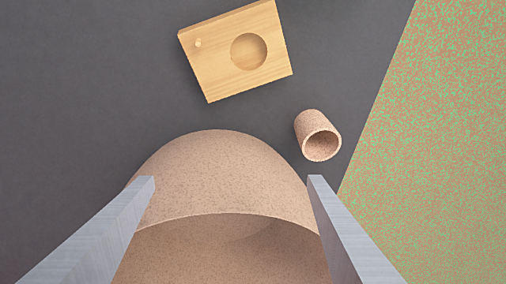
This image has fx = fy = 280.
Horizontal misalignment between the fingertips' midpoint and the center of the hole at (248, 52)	32 millimetres
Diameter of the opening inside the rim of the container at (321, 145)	34 millimetres
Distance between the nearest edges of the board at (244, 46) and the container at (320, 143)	51 millimetres
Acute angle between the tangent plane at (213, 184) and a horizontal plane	88°
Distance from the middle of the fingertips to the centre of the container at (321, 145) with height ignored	112 millimetres
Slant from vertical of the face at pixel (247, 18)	90°
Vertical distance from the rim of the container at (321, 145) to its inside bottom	40 millimetres
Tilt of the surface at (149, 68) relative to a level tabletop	0°
